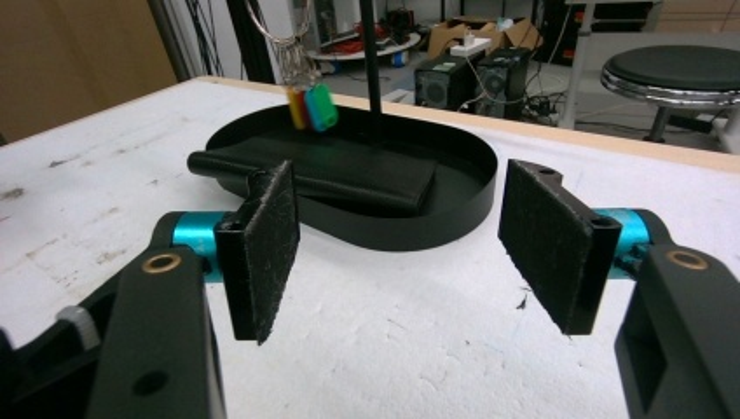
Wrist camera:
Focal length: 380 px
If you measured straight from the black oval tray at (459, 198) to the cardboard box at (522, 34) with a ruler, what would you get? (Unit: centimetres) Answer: Approx. 239.3 centimeters.
